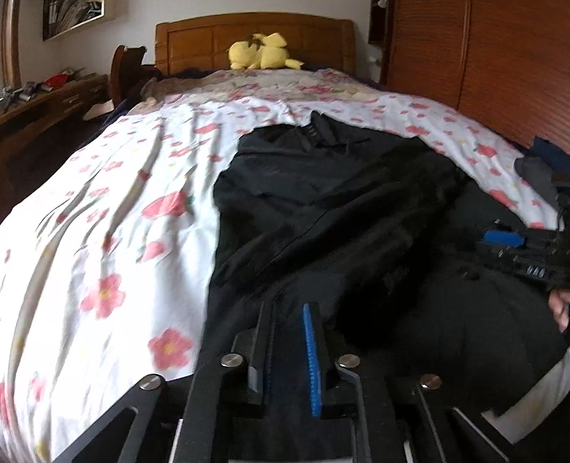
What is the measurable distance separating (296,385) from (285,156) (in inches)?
12.83

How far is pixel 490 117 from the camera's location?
0.853m

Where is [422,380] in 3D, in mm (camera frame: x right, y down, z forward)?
(38, 41, 61)

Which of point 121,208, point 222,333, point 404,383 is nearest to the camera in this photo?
point 404,383

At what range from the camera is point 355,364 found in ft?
0.228

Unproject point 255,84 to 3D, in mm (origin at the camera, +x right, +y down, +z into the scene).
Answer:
(-154, -774, 1285)

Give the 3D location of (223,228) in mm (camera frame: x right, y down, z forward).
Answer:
(-53, -2, 231)

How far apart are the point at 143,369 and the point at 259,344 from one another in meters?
0.097

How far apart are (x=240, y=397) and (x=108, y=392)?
0.115 m

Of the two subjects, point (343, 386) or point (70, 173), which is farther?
point (70, 173)

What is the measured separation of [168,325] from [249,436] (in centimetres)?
9.0

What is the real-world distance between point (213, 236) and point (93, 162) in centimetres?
44.1

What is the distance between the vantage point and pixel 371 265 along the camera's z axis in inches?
6.84

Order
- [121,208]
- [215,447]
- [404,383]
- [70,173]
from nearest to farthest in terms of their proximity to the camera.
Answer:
[215,447] < [404,383] < [121,208] < [70,173]

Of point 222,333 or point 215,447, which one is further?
point 222,333

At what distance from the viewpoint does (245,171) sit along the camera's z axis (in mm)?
331

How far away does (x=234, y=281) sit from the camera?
174mm

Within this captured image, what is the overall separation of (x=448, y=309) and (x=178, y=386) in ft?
0.584

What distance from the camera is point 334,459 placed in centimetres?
9.0

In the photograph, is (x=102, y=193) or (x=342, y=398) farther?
(x=102, y=193)

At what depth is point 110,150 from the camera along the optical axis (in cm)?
52.6

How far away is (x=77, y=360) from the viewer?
0.123 m

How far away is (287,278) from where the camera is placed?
0.177 meters
